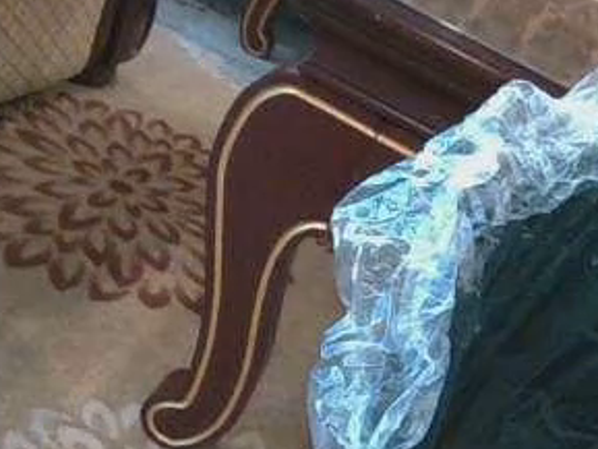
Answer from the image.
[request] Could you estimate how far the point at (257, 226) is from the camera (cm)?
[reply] 72
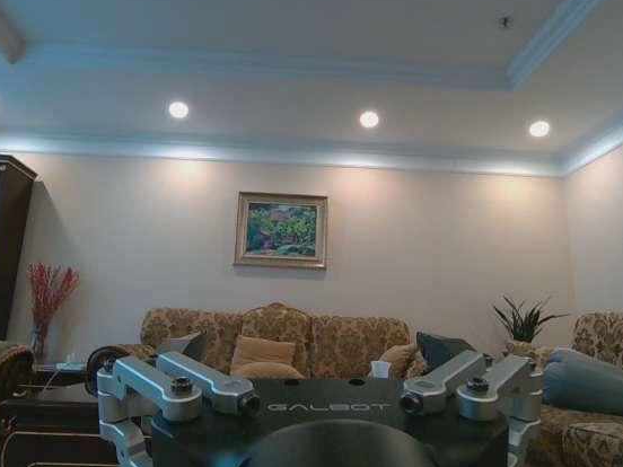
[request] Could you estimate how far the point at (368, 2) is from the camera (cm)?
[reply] 252
